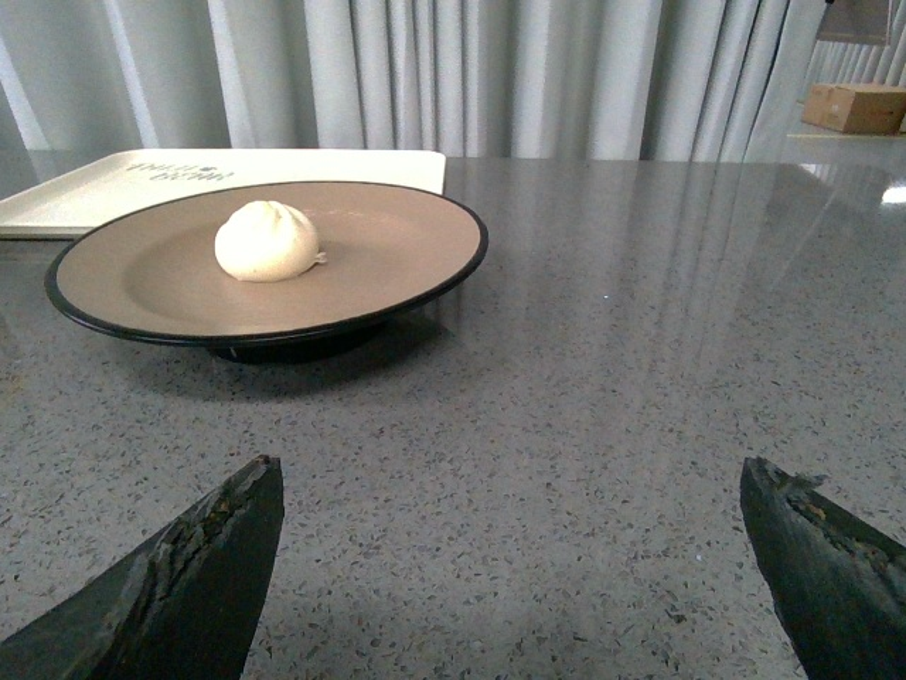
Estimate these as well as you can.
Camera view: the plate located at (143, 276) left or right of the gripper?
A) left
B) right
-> A
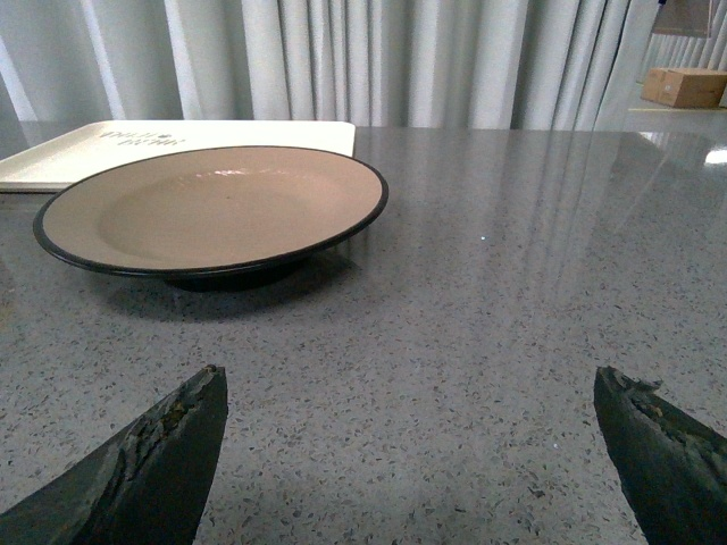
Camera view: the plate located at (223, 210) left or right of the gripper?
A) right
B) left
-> B
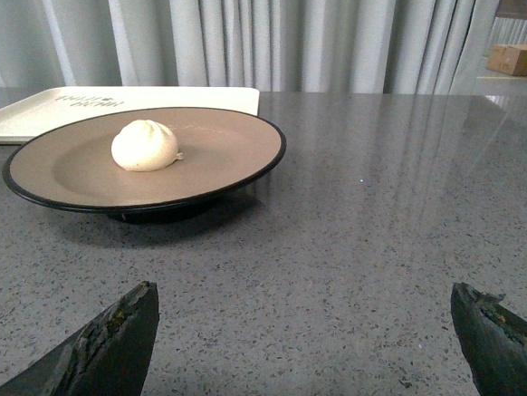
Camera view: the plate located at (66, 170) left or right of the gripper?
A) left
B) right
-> A
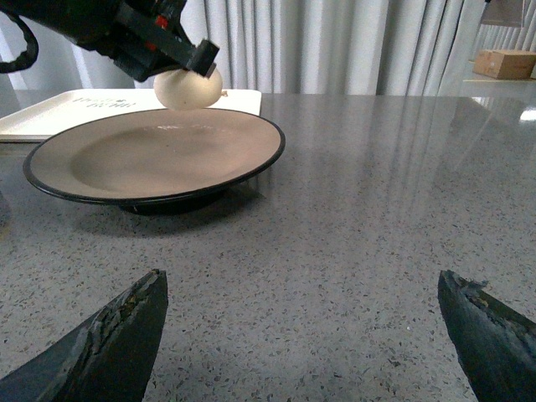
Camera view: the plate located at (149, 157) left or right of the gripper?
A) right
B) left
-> B
